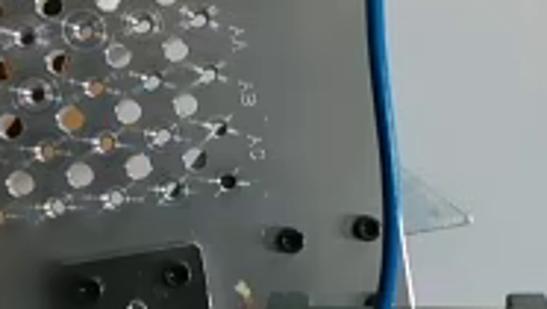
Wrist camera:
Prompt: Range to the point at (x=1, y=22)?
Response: about 32.8 cm

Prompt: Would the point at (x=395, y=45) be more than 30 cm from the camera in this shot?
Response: yes

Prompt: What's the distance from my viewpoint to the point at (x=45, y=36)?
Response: about 32.9 cm

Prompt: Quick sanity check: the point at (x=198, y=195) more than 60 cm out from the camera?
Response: no

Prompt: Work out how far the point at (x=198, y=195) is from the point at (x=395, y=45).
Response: about 9.9 cm

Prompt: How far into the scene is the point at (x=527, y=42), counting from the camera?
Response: about 35.9 cm

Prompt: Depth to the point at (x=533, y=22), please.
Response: about 35.9 cm

